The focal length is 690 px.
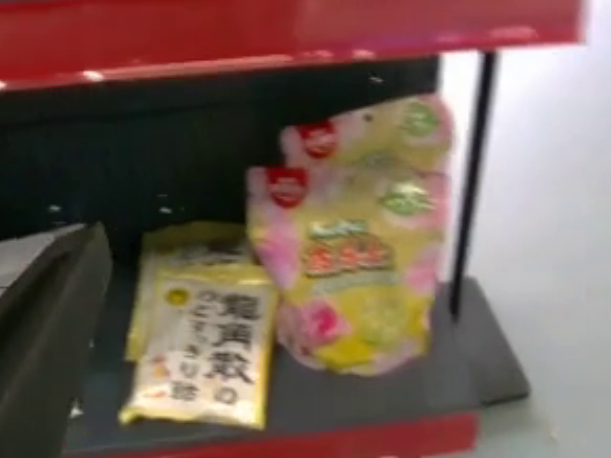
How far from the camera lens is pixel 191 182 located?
2.591 ft

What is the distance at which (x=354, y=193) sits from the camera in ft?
1.91

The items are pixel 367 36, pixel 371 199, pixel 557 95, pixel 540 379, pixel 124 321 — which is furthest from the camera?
pixel 557 95

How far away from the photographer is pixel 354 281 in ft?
1.99

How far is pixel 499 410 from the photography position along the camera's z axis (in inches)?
46.51

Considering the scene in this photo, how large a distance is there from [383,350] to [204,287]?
0.20 m

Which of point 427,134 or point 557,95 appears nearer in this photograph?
point 427,134

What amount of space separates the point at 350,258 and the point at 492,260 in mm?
916

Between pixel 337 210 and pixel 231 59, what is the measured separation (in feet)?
0.84

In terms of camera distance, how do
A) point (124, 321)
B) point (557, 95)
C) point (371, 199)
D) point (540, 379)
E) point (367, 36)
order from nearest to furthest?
point (367, 36) < point (371, 199) < point (124, 321) < point (540, 379) < point (557, 95)

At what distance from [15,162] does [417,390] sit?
484mm

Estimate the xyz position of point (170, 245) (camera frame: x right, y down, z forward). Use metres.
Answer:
(-0.153, 0.021, 0.786)

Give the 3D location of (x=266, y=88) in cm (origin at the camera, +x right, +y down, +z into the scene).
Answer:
(-3.9, -14.3, 72.0)

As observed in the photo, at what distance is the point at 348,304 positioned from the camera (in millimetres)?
616

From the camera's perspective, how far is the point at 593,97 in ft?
6.05

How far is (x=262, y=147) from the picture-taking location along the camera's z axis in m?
0.77

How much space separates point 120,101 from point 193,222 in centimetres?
17.5

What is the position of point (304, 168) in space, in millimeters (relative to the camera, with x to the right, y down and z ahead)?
(0, -51, 591)

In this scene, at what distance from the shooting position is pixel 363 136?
0.64 m

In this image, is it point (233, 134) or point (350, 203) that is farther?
point (233, 134)

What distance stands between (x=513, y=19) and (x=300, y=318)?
0.35m

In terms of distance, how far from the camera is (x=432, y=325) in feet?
2.28

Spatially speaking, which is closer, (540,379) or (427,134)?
(427,134)
